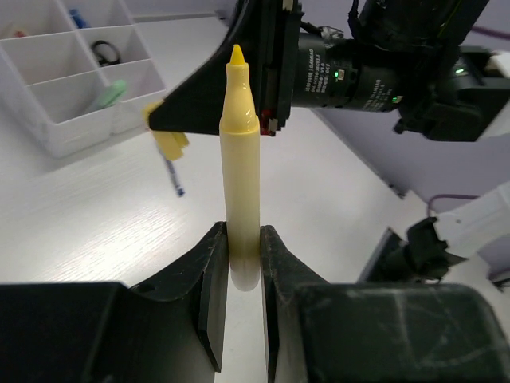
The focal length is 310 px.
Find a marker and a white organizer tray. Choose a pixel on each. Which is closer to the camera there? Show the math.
Marker: at (240, 128), depth ≈ 10.7 cm
White organizer tray: at (37, 92), depth ≈ 37.4 cm
Comparison: 10.7 < 37.4
Closer to the camera: marker
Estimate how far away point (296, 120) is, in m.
0.748
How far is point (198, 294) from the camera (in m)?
0.069
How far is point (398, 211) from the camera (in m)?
0.732
